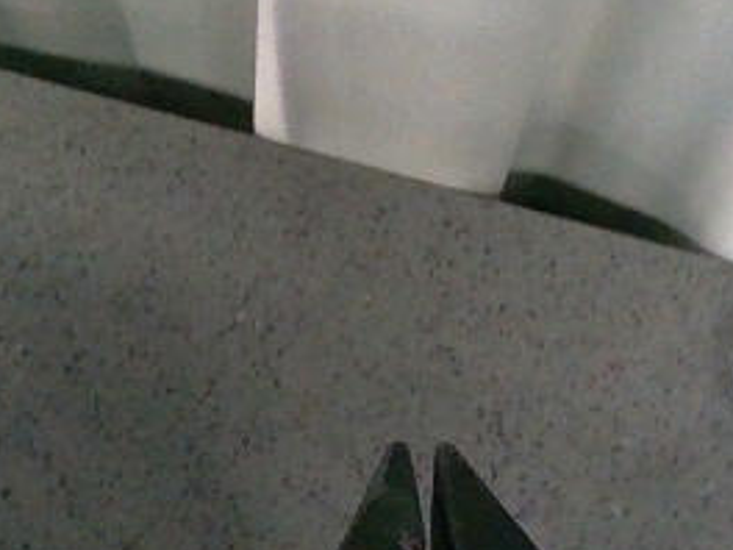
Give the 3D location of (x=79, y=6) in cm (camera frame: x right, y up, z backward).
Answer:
(-11.5, 10.7, -43.2)

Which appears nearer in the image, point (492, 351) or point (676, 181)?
point (492, 351)

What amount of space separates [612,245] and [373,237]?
3.32 inches

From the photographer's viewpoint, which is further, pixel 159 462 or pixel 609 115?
pixel 609 115

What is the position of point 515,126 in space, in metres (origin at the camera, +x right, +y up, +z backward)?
(0.050, 0.051, -0.378)

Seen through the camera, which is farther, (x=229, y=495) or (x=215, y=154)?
(x=215, y=154)

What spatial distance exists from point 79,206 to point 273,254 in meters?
0.072

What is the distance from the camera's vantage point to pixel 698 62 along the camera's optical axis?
0.364 metres

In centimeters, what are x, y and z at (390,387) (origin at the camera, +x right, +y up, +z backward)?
(0.7, -3.7, -37.0)

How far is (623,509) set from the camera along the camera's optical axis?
1.175ft

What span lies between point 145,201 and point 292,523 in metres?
0.126

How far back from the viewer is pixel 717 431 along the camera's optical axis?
0.371 metres

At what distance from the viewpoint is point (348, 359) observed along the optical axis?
37.3cm

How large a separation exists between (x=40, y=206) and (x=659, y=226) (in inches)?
9.13

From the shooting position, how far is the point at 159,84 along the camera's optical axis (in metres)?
0.459

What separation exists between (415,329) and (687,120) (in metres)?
0.120

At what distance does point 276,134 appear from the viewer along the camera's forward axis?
40.3cm

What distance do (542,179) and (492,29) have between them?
13.4 cm

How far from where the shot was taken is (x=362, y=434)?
0.363 meters

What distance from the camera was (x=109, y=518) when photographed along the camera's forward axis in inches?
13.66

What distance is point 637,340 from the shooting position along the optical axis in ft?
1.252
